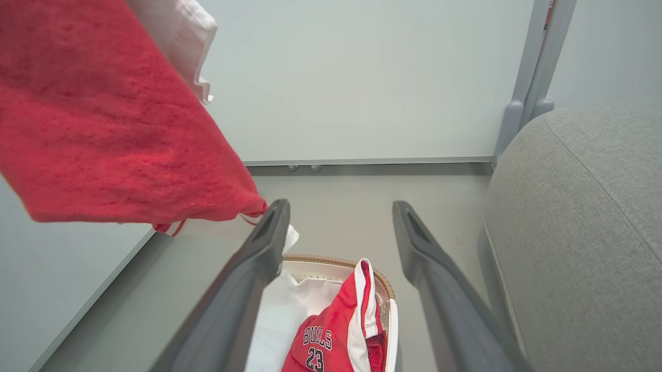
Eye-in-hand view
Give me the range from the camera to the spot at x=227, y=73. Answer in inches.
~28.0 inches

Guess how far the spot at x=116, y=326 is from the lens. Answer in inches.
~23.2 inches

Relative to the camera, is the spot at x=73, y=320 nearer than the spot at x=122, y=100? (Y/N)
N

